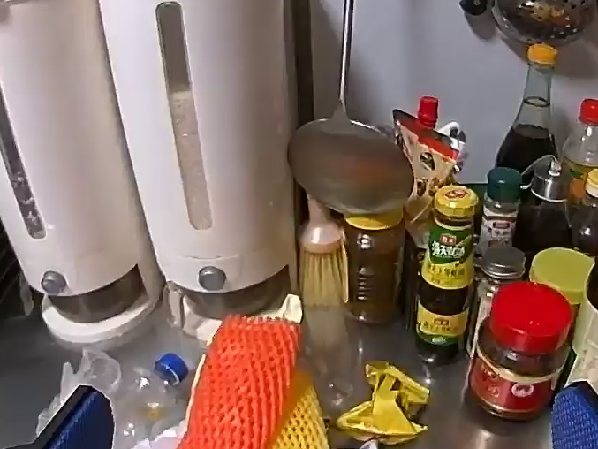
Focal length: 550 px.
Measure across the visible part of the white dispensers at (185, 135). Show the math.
Real size: about 14.9 cm
Edge pixels: (127, 143), (291, 122)
Size in the image = sqrt((291 - 127)^2 + (143 - 122)^2) = 165 px
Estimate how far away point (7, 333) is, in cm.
57.9
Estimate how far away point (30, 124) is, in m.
0.419
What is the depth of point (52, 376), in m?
0.524
